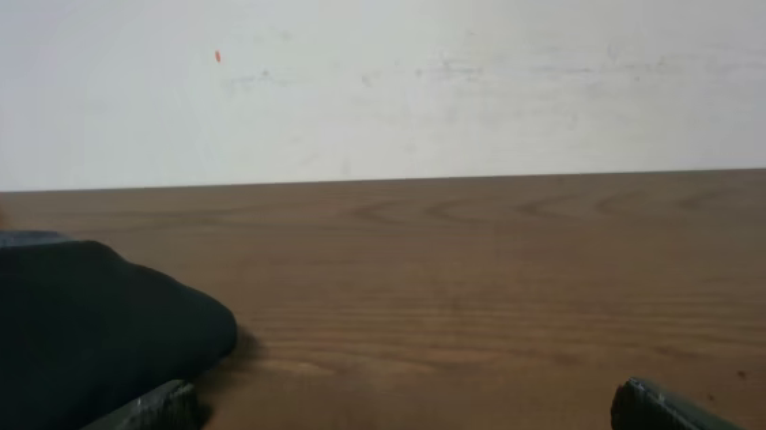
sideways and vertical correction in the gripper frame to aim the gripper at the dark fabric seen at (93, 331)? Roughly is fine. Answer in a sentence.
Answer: In the gripper's frame, pointing the fingers straight at the dark fabric seen at (93, 331) calls for a shift of 16 centimetres to the left and 7 centimetres down.
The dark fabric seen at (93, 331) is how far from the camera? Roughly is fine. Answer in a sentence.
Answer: The camera's distance to the dark fabric seen at (93, 331) comes out to 23 centimetres.
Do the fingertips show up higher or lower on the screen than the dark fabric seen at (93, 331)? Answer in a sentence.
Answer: The fingertips are lower in the shot.
